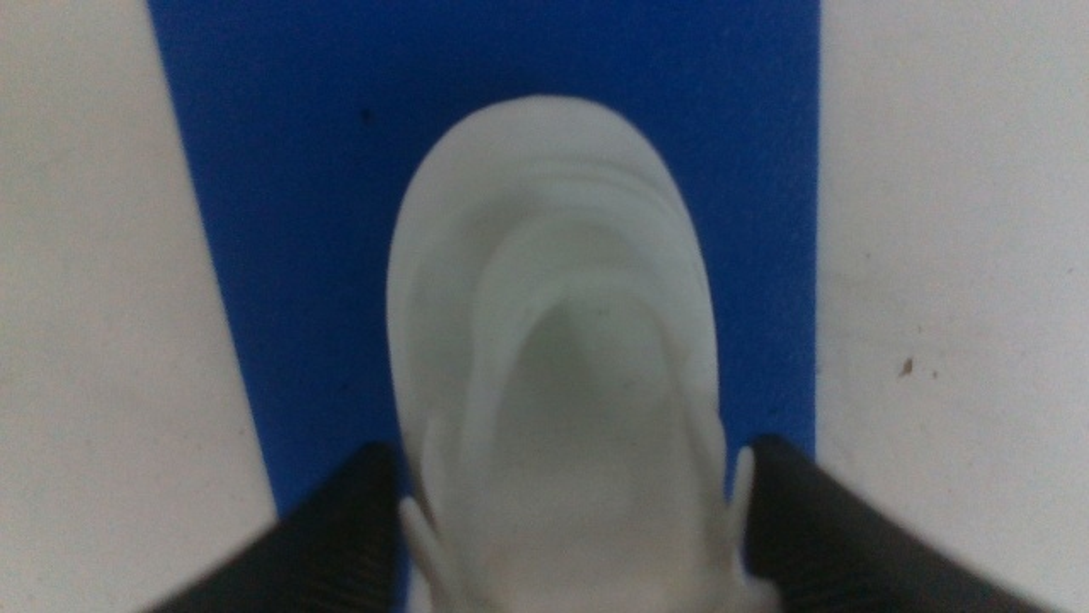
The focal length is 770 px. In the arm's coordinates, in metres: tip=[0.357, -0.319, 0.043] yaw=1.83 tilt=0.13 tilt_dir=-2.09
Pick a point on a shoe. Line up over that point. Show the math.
Shoe: pixel (562, 324)
Spot straight below the gripper: (577, 491)
Offset right in the picture ≈ -0.002 m
Offset up in the picture ≈ 0.025 m
Picture right, in the arm's axes = (cos(yaw), sin(yaw)) = (cos(1.83), sin(1.83)) = (-0.256, 0.967)
Picture up, in the arm's axes = (-sin(yaw), cos(yaw)) = (-0.967, -0.256)
Move = offset right * picture right + offset up * picture up = -0.002 * (-0.256, 0.967) + 0.025 * (-0.967, -0.256) = (-0.024, -0.008) m
Target = tip + move = (0.357, -0.319) + (-0.024, -0.008) = (0.333, -0.327) m
Distance to move = sqrt((-0.024)^2 + (-0.008)^2) = 0.025 m
Lined up already (within 0.02 m)? 0.025 >= 0.02, so no
